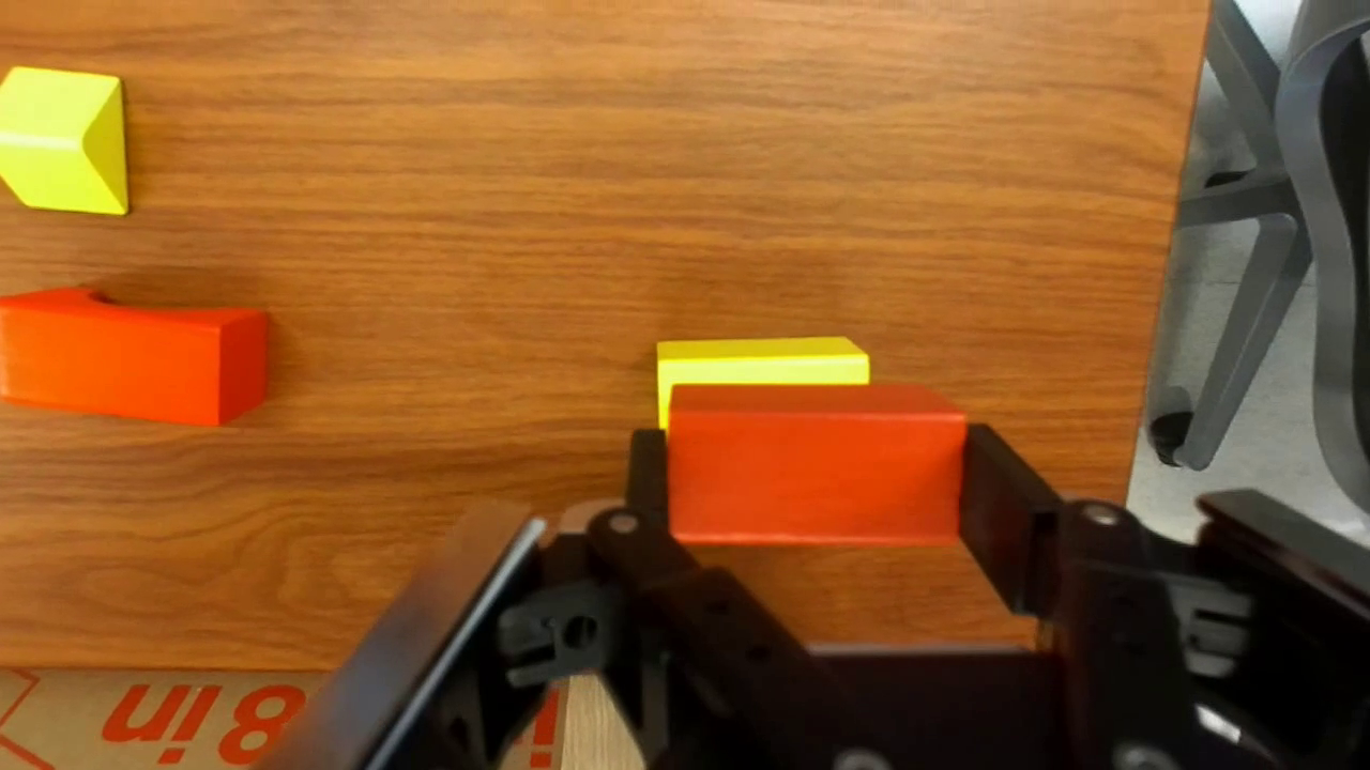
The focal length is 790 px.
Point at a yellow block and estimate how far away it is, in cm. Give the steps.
Location: (763, 365)
Edges: (657, 385), (870, 377)
Span in pixels = √((870 − 657)² + (385 − 377)²) = 213 px
Real span ≈ 5.9 cm
Depth = focal length × real span / span in pixels = 790 × 5.9 / 213 = 21.9 cm
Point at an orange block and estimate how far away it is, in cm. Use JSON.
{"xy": [817, 482], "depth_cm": 15.9}
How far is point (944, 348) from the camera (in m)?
0.255
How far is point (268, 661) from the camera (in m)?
0.274
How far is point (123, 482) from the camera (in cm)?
25.7
